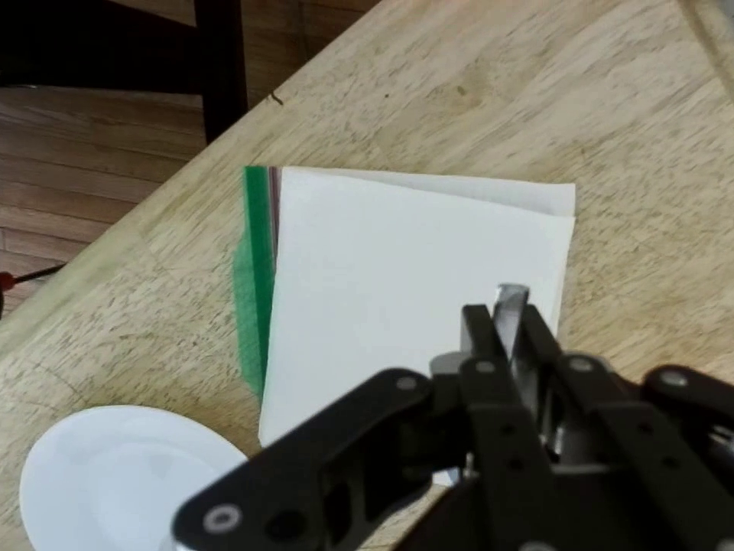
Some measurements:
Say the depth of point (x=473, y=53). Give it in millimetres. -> Around 254 millimetres
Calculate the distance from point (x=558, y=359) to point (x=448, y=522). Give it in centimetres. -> Around 5.9 centimetres
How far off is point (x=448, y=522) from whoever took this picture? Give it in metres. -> Around 0.084 metres
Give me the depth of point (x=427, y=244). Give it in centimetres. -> Around 27.7 centimetres
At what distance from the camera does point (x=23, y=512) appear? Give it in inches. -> Around 14.3 inches
